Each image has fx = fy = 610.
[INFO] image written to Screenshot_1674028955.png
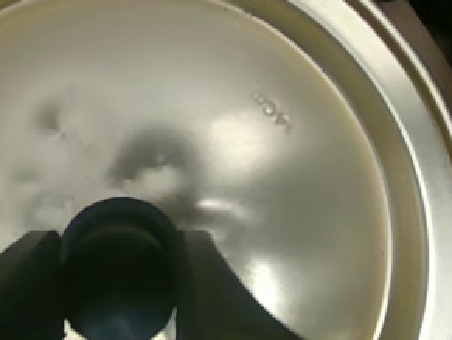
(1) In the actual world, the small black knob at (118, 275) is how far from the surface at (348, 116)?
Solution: approx. 69 mm
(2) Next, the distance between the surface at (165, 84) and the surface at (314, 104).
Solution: approx. 37 mm
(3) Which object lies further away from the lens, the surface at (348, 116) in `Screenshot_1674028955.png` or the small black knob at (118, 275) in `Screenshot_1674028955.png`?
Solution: the surface at (348, 116) in `Screenshot_1674028955.png`
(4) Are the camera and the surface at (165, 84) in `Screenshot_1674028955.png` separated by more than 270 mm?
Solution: nope
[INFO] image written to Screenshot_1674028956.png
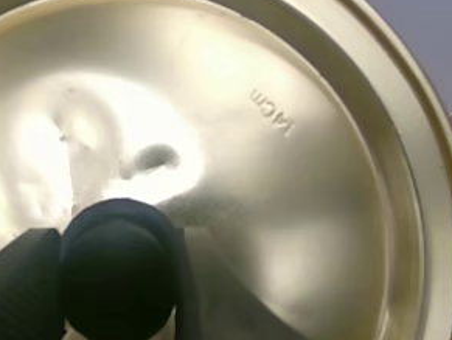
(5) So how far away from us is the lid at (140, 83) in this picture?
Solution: approx. 144 mm
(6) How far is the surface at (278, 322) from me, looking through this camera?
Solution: approx. 84 mm
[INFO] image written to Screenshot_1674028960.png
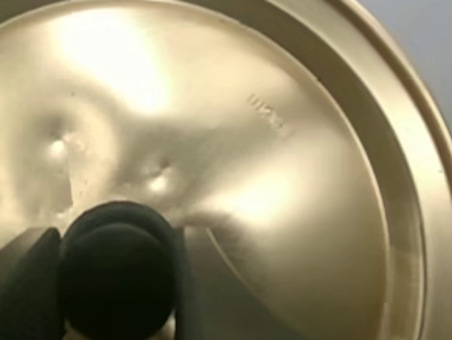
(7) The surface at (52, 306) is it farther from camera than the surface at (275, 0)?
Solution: nope
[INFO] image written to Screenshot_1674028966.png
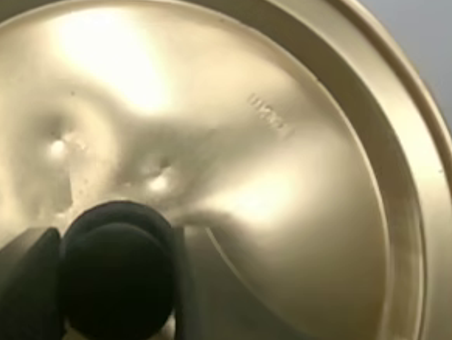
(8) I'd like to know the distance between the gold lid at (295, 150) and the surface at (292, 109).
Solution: approx. 10 mm
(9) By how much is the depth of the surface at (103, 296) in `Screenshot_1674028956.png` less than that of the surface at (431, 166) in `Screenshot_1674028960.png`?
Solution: 24 mm
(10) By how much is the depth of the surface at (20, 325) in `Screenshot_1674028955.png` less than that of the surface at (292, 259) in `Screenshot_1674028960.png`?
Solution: 49 mm
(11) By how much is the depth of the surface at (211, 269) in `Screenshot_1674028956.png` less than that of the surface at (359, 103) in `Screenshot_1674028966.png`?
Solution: 43 mm
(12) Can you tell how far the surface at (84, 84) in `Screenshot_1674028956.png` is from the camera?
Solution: approx. 143 mm
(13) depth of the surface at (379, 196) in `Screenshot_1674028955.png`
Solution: approx. 154 mm
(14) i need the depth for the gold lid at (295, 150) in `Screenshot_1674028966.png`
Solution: approx. 148 mm
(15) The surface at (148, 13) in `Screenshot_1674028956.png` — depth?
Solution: approx. 145 mm
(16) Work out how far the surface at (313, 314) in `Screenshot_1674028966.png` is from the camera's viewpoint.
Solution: approx. 147 mm
